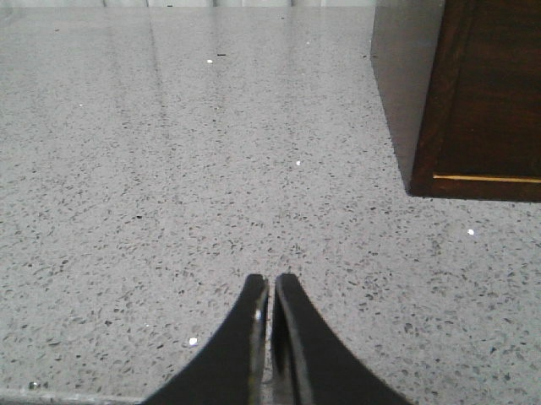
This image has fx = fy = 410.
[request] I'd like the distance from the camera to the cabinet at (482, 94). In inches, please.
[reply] The depth is 7.4 inches.
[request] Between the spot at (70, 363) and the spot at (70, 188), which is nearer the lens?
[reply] Should be the spot at (70, 363).
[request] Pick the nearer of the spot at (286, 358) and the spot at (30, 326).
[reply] I'd say the spot at (286, 358).
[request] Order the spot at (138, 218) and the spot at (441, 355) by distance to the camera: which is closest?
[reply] The spot at (441, 355) is nearer.
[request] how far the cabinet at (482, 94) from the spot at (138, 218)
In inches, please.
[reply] Close to 6.9 inches.
